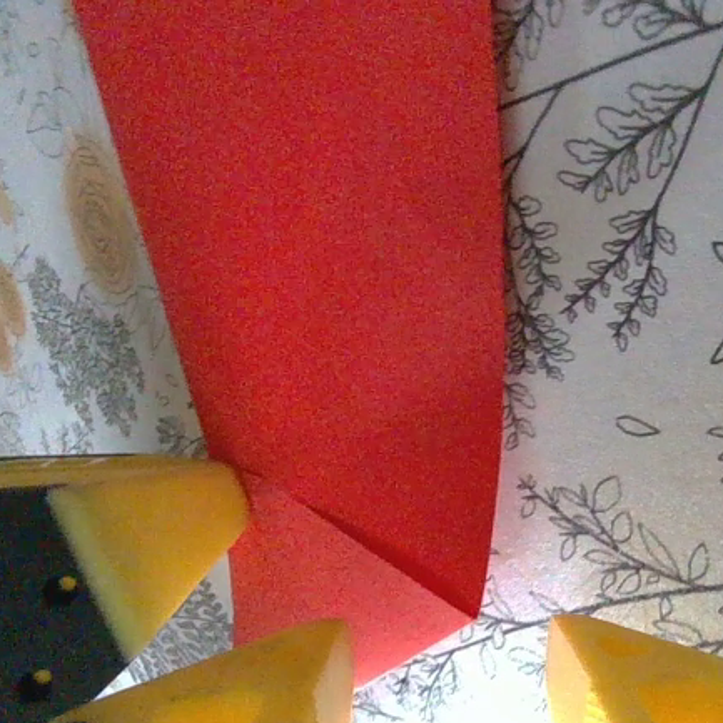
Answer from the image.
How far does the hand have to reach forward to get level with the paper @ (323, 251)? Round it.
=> 4 cm.
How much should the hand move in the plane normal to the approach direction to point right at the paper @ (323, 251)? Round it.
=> 2 cm left; 5 cm up.
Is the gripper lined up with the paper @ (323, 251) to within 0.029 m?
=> No.
